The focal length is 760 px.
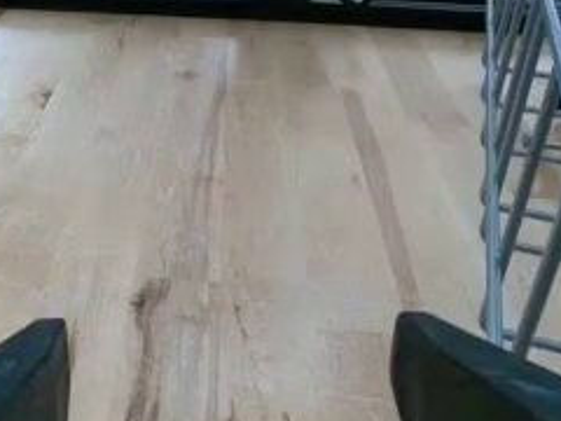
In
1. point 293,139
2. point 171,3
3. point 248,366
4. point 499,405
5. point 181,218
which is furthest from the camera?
point 171,3

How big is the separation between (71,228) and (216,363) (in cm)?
13.1

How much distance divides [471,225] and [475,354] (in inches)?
14.55

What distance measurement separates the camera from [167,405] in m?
0.307

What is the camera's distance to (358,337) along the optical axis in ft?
1.183

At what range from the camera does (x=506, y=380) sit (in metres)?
0.089

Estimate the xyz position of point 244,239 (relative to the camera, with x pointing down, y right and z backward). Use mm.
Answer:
(16, -21, -419)

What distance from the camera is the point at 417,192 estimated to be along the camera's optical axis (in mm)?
487

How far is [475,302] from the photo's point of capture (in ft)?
1.297

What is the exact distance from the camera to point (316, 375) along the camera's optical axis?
33.5 centimetres

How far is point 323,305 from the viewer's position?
37.8 cm

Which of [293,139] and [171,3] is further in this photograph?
[171,3]

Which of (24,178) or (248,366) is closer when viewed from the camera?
(248,366)

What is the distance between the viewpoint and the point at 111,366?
1.052 feet

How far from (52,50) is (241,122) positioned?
0.211 m

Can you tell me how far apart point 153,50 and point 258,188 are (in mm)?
256

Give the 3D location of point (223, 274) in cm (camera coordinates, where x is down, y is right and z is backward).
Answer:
(3.3, -3.0, -38.9)

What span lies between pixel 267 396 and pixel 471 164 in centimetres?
26.6

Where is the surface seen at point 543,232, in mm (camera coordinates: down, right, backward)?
(13, 147, -461)

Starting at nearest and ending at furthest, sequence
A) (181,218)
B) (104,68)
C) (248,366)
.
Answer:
(248,366) → (181,218) → (104,68)

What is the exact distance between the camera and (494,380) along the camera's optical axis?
0.291 ft
